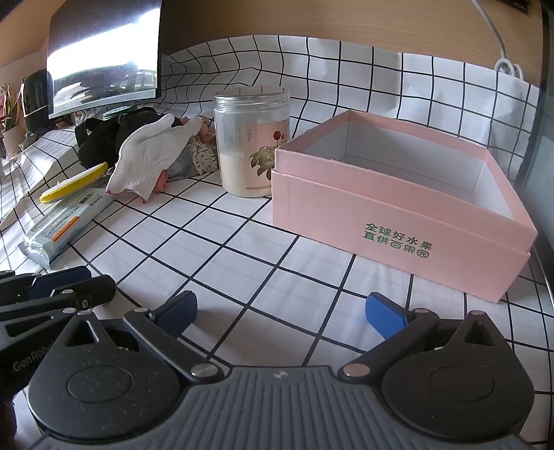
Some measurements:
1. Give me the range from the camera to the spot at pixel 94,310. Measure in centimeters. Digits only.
14.1
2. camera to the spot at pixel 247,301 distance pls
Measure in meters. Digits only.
0.159
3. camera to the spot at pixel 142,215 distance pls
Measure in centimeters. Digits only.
23.3
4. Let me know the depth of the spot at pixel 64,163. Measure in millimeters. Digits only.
321
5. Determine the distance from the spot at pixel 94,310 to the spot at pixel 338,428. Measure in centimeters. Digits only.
18.0
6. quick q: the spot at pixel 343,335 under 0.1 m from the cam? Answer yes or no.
no
